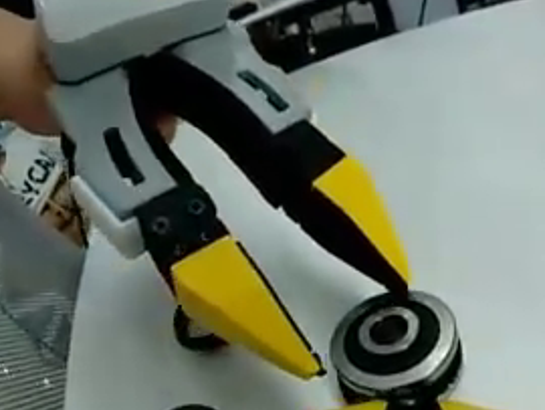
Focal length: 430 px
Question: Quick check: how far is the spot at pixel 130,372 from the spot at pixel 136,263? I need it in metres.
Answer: That's roughly 0.103m.

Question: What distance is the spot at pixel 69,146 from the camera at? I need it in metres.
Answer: The spot at pixel 69,146 sits about 0.140m away.

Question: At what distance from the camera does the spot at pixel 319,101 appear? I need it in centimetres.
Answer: Around 43.8cm.

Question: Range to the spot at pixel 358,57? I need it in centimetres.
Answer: Roughly 57.6cm.

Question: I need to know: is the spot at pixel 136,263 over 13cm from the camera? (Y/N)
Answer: Y

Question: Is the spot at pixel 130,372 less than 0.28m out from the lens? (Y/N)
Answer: Y

